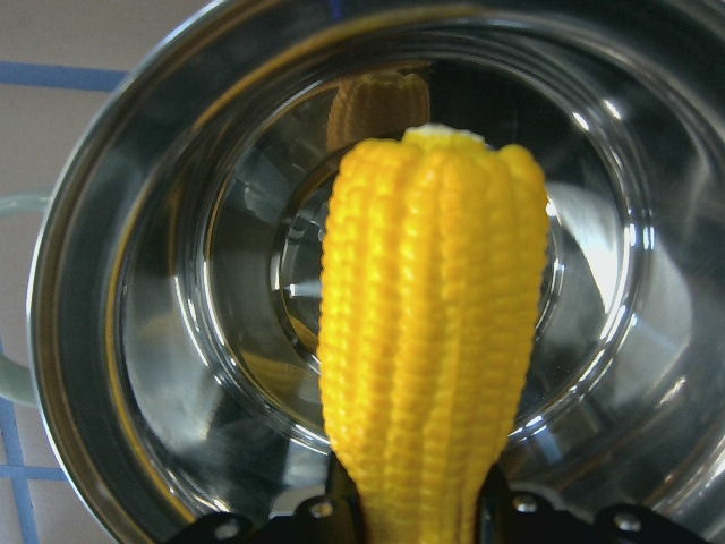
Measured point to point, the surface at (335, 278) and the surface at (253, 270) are 13.2 cm apart.
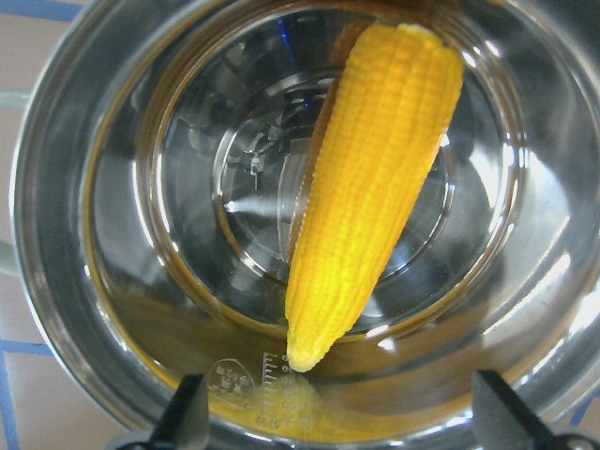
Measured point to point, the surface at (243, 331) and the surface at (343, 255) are 8.1 cm apart.
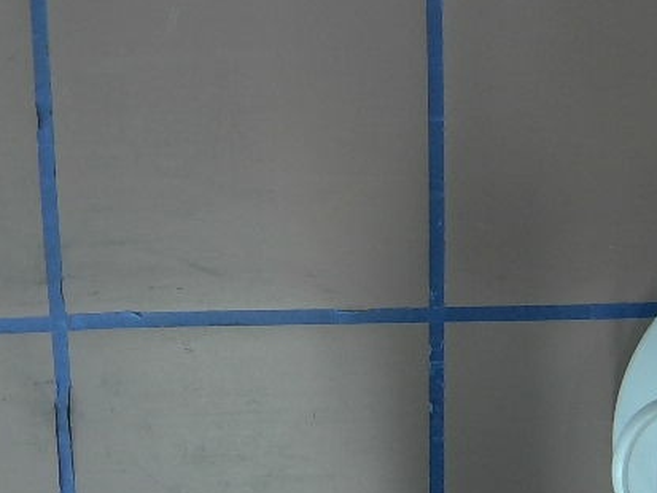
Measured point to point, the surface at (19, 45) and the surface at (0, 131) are 5.3 cm apart.
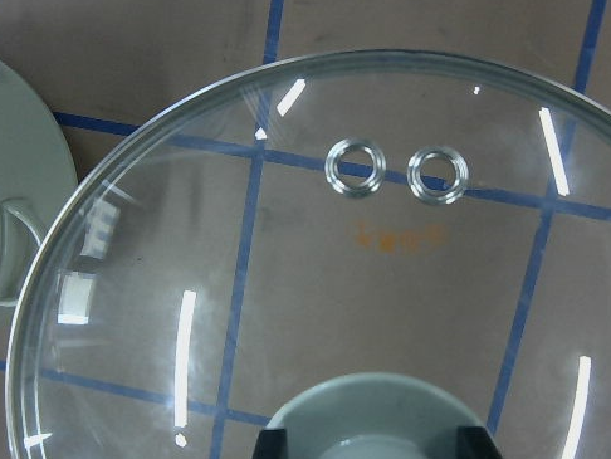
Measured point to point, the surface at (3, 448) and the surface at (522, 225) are 52.9 cm apart.
